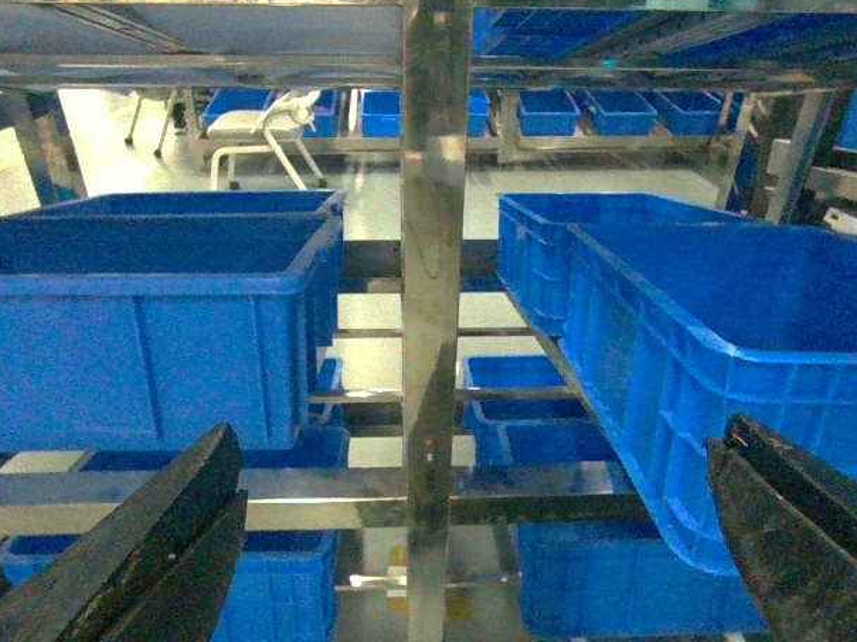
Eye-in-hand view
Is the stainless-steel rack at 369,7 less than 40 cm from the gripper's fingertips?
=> yes
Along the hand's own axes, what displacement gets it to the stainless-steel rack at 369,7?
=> 3.9 cm left / 5.5 cm up / 27.7 cm forward
